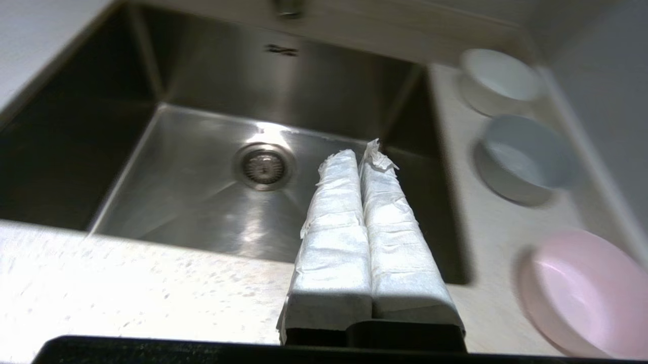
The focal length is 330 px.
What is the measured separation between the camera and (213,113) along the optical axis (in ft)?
2.280

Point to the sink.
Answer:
(202, 202)

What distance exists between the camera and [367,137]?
2.338ft

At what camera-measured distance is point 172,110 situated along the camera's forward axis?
2.246 ft

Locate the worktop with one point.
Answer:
(152,288)
